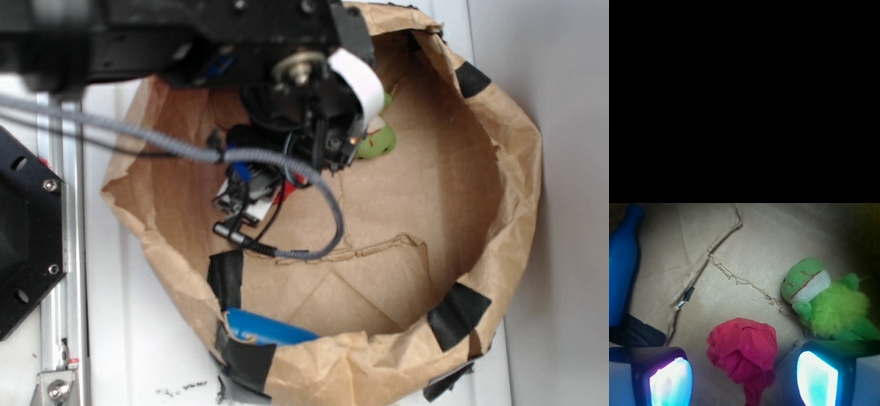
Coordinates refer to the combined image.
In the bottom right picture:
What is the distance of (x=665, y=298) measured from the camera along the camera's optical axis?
120 mm

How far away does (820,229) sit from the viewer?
0.120 metres

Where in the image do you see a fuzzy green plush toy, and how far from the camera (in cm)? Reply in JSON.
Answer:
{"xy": [830, 301], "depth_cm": 9.0}

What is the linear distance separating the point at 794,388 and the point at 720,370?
65 mm

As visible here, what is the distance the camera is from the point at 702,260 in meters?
0.120

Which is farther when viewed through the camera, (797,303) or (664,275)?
(664,275)

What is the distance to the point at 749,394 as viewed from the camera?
0.296ft

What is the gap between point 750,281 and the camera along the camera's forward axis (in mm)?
124

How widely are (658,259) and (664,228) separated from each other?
31 mm

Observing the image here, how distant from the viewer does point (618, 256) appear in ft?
0.334

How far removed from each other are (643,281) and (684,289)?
4.2cm

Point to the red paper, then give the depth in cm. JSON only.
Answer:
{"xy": [743, 348], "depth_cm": 7.7}

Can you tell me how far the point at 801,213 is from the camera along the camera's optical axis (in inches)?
4.66

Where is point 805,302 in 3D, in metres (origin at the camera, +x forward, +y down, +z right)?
(0.095, -0.002, 0.040)

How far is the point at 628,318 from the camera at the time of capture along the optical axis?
0.118 meters

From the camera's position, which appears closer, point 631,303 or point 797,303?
point 797,303

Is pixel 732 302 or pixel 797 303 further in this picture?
pixel 732 302

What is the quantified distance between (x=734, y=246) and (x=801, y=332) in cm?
9.5

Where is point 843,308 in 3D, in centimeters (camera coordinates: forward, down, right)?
(8.7, 0.2, 6.2)
